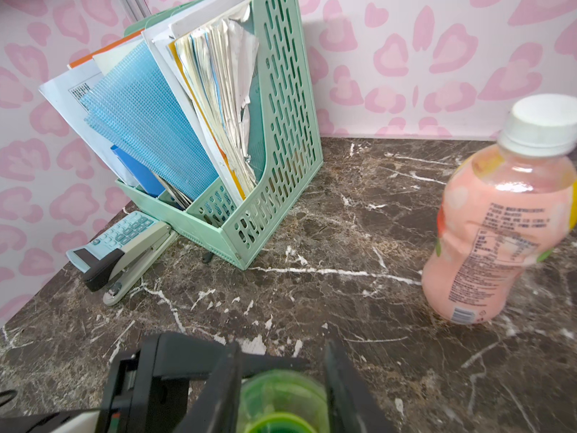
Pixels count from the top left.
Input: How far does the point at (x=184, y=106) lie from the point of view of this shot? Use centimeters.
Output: 30.8cm.
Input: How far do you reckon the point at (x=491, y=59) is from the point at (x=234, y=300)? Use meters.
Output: 0.512m.
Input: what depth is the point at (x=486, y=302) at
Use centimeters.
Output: 21.8cm.
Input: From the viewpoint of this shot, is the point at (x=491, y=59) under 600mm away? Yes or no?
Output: Yes.
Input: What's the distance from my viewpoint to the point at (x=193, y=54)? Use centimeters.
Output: 23.1cm.
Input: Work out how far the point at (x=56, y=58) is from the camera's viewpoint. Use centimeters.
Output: 47.0cm.
